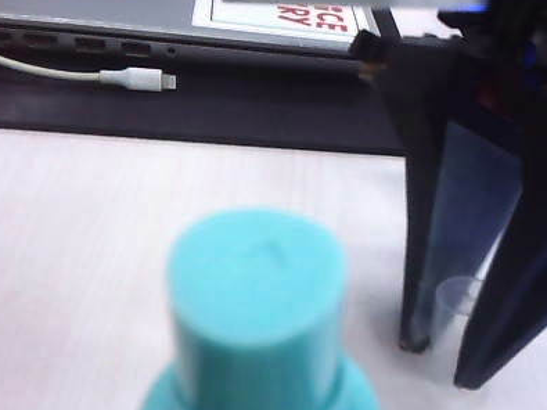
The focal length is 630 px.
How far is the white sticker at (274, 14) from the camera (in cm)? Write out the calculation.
Physical span ≈ 8.9 cm
Endpoints: (195, 4), (368, 26)
Span in the image = √((368 − 195)² + (26 − 4)²) = 174 px
Depth = focal length × physical span / span in the image = 630 × 8.9 / 174 = 32.2 cm
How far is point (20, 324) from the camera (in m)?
0.18
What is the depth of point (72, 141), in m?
0.25
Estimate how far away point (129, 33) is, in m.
0.29
